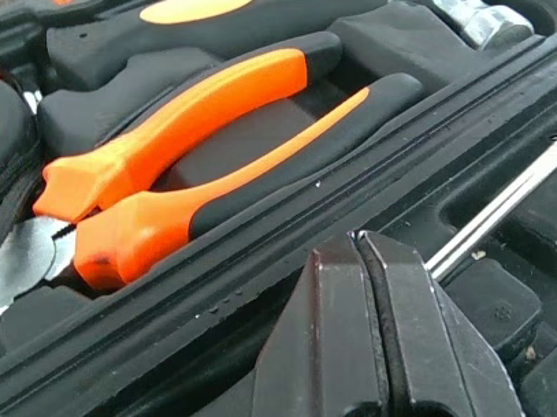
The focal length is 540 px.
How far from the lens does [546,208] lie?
13.3 centimetres

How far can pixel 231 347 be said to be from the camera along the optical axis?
0.11 metres

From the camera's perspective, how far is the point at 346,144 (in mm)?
145

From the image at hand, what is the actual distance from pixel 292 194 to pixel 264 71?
0.05 meters

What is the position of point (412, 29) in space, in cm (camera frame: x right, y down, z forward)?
(4.6, -6.1, 18.2)

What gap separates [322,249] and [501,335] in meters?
0.05

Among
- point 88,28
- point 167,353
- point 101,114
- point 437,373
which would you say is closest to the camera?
point 437,373

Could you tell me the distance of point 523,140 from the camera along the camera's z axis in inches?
5.68

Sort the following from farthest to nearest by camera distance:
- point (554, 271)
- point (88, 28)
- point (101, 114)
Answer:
1. point (88, 28)
2. point (101, 114)
3. point (554, 271)

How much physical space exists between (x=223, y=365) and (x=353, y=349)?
0.179ft

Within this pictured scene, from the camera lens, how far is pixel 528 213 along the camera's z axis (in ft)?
0.44

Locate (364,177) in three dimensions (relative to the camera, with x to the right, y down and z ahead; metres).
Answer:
(0.022, -0.008, 0.136)

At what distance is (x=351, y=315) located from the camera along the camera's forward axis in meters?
0.07

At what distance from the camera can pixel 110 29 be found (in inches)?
7.37

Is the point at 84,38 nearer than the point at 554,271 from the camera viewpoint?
No

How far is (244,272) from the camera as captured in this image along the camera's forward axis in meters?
0.12

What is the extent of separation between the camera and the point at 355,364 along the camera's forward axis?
0.06 metres

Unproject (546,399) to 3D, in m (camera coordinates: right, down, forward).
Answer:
(0.052, 0.037, 0.099)

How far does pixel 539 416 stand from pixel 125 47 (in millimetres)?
163

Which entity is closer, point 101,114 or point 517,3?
point 101,114

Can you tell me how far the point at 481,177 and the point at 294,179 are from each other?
4.9cm

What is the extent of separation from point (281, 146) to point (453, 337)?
87 millimetres
